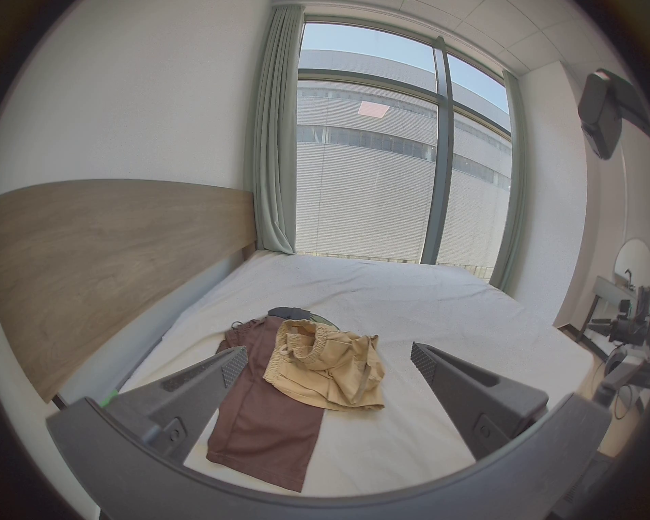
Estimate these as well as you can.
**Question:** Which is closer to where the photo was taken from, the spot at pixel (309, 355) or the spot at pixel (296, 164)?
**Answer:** the spot at pixel (309, 355)

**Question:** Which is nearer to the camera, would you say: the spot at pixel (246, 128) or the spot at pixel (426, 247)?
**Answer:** the spot at pixel (246, 128)

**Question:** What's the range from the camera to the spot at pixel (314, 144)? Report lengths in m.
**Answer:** approximately 1.32 meters

